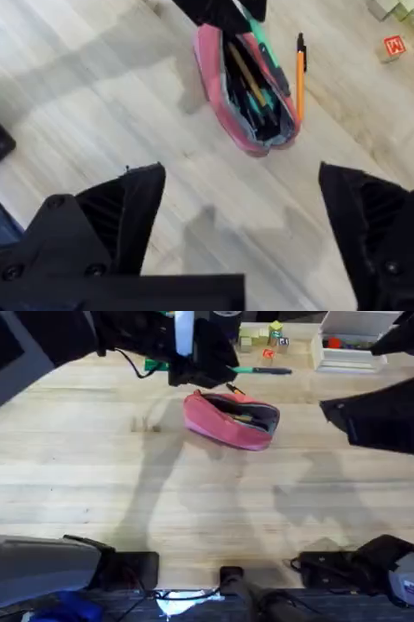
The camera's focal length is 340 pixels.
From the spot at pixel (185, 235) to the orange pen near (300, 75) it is 12.0 in.
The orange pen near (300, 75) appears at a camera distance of 20.8 in.
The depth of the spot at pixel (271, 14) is 21.7 in.
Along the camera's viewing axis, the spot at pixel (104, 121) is 21.0 in out.
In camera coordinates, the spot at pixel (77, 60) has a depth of 21.5 in.
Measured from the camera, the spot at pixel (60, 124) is 21.0 in away.
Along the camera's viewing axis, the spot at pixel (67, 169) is 20.7 in out.
